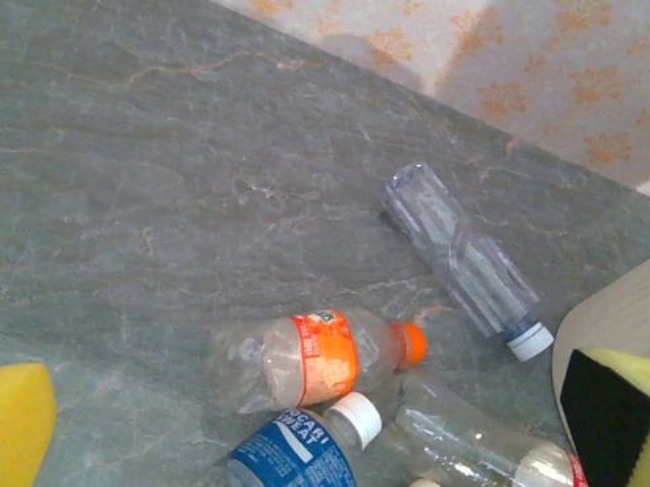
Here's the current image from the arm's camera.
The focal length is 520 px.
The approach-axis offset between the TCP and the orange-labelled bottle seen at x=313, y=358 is 7in.
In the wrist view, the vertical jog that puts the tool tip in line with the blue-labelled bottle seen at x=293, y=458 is 7in down.
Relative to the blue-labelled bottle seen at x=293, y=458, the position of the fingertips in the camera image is higher.
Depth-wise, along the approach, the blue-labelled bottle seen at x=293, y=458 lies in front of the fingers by 5in.
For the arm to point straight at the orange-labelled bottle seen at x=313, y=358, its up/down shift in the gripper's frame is 6in down.
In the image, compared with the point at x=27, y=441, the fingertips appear higher.
